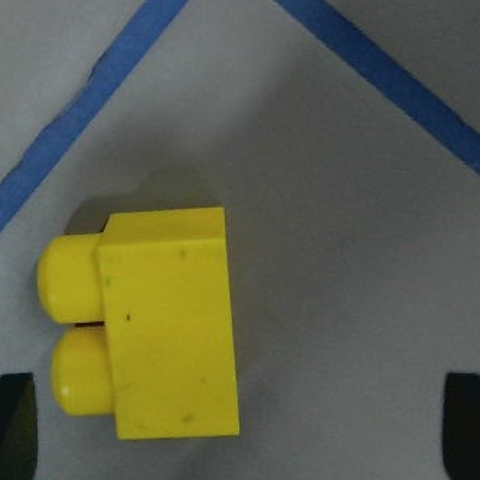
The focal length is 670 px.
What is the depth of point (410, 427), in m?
0.232
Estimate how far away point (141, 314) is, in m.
0.190
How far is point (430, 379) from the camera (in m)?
0.228
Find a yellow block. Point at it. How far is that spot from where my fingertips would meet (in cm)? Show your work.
Where the fingertips would meet: pixel (244, 382), depth ~ 16.0 cm
Yellow block: pixel (162, 306), depth ~ 19.0 cm
Ahead = object depth - fingertip depth = 19.0 - 16.0 = 3.0 cm
Right of the fingertips ~ -2.1 cm
Down from the fingertips ~ -1.1 cm
Straight-line distance = sqrt(ahead**2 + right**2 + down**2) = sqrt(3.0**2 + (-2.1)**2 + (-1.1)**2) = 3.8 cm
